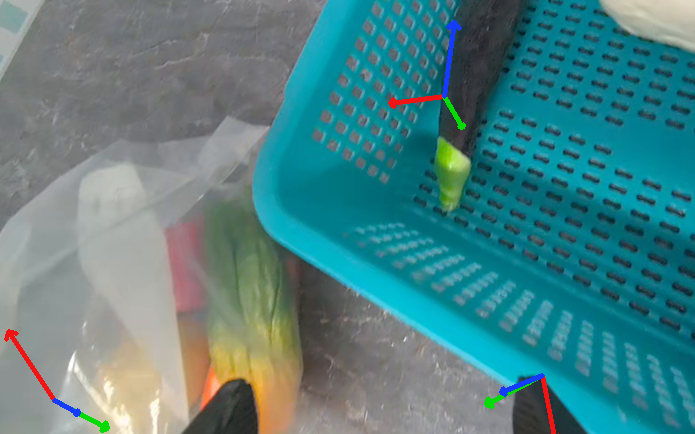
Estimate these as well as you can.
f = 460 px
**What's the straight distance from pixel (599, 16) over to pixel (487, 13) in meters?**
0.078 m

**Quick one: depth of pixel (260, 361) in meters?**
0.266 m

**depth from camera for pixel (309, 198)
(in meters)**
0.248 m

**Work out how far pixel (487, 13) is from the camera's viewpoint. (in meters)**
0.264 m

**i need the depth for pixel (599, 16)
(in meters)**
0.273 m

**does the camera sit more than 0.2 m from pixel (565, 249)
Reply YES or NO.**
YES

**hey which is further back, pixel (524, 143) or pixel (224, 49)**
pixel (224, 49)

